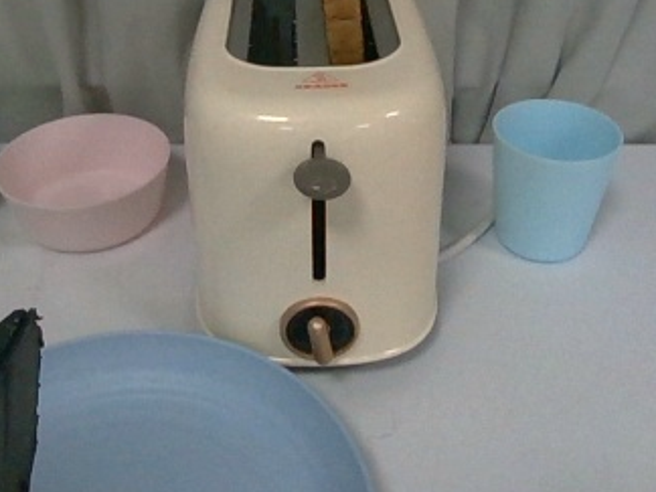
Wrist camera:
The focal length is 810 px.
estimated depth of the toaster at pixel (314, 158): 14 inches.
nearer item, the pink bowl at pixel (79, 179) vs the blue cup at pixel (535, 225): The blue cup.
